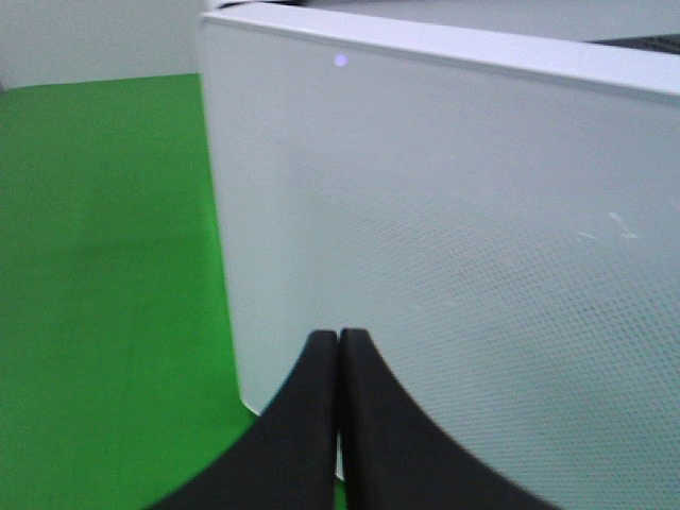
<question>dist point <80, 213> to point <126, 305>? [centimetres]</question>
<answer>About 19.9 cm, straight-line.</answer>
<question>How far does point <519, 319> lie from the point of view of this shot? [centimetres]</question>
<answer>17.2 cm from the camera.</answer>
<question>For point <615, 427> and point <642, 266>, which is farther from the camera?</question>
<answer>Point <615, 427> is further away.</answer>
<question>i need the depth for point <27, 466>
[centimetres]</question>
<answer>Depth: 34.2 cm.</answer>
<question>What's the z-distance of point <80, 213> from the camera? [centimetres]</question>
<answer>The camera is 62.6 cm from point <80, 213>.</answer>
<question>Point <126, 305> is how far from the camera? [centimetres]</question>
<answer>Its depth is about 48.7 cm.</answer>
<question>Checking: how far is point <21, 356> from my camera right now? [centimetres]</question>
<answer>Approximately 43.4 cm.</answer>
